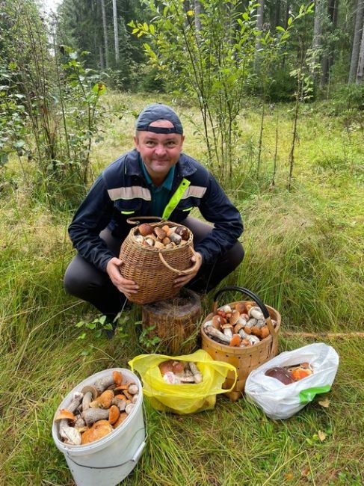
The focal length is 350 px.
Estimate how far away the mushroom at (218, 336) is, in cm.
185.5
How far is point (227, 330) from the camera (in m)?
1.875
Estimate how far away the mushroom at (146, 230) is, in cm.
174.6
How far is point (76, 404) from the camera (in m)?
1.509
